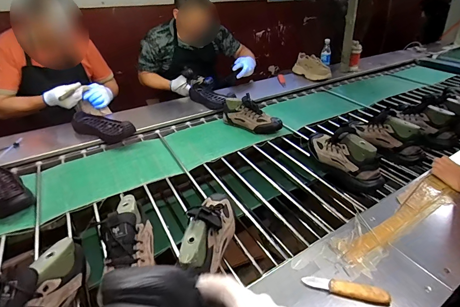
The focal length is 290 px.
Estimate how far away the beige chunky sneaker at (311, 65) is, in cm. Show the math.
Edges: (296, 60), (331, 76)
Real span parallel to the image plane ≈ 24.1 cm
Apparent span = √((331 - 296)² + (76 - 60)²) = 38 px
Depth = focal length · real span / apparent span = 290 · 24.1 / 38 = 183.9 cm
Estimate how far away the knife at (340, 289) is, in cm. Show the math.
Edges: (301, 278), (391, 299)
Real span parallel to the image plane ≈ 18.2 cm
Apparent span = √((391 - 301)² + (299 - 278)²) = 92 px
Depth = focal length · real span / apparent span = 290 · 18.2 / 92 = 57.4 cm
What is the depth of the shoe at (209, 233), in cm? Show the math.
Edges: (216, 193), (202, 273)
Real span parallel to the image plane ≈ 18.9 cm
Apparent span = √((216 - 202)² + (273 - 193)²) = 81 px
Depth = focal length · real span / apparent span = 290 · 18.9 / 81 = 67.7 cm
